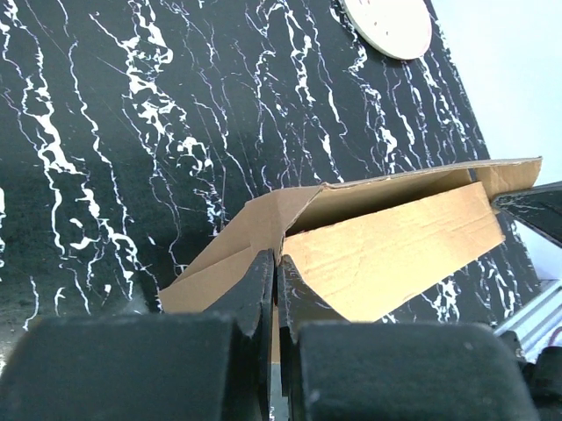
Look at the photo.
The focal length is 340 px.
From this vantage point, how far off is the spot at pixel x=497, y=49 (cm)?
66.8 cm.
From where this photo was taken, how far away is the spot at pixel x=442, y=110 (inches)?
24.5 in.
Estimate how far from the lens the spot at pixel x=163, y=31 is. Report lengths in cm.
39.9 cm.
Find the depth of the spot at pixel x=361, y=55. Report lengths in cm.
55.2 cm.
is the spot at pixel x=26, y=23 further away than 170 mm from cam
Yes.
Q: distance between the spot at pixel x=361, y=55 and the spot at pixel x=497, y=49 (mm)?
326 mm.
